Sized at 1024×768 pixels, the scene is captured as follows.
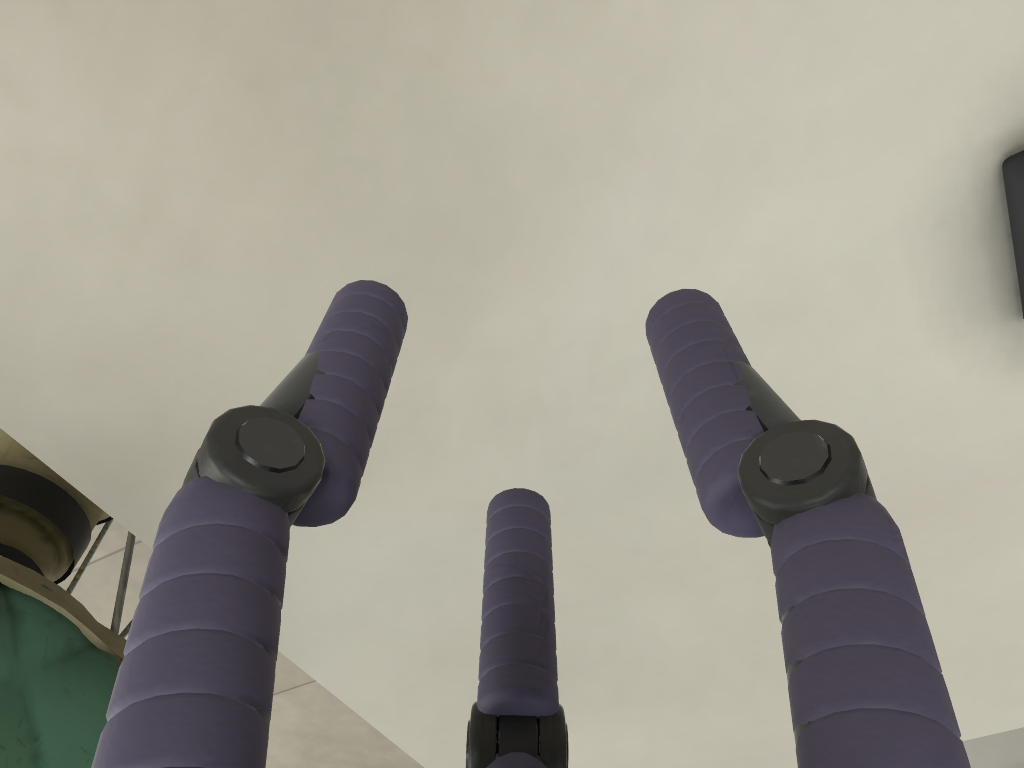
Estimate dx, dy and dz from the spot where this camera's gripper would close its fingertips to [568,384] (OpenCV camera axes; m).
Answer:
(0.027, -0.007, 0.232)

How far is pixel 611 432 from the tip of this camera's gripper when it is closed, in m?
0.257

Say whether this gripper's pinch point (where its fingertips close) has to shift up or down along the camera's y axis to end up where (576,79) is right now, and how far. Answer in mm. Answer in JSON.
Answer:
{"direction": "up", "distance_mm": 125}

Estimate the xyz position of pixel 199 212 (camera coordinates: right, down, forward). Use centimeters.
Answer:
(-13.5, -7.4, 30.9)

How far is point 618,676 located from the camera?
20.30 inches

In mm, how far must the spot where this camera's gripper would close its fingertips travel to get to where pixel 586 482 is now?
280

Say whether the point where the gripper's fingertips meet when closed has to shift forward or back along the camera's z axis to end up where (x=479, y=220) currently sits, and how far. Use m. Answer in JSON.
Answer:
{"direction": "forward", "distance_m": 0.181}

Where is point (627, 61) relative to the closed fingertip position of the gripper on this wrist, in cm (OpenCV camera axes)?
(4.2, -13.0, 14.2)

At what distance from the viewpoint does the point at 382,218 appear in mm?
310

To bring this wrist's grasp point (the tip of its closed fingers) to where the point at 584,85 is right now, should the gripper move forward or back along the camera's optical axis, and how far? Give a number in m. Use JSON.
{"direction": "forward", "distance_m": 0.148}

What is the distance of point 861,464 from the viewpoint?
8.0 cm

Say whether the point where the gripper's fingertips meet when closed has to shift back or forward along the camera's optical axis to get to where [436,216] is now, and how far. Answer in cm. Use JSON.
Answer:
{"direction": "forward", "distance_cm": 18.0}

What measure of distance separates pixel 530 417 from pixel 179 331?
0.178 meters

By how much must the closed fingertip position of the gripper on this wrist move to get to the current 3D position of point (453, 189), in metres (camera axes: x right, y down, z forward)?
(-0.027, -0.090, 0.172)

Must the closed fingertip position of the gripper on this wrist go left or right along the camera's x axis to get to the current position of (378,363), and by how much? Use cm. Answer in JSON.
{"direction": "left", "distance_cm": 2.3}

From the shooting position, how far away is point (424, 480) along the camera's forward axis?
0.402 metres

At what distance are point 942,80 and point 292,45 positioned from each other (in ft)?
0.820

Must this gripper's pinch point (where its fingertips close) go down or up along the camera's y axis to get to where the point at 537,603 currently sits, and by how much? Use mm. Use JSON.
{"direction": "down", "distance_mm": 33}

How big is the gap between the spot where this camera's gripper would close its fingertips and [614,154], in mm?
197

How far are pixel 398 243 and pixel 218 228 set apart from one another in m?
0.079
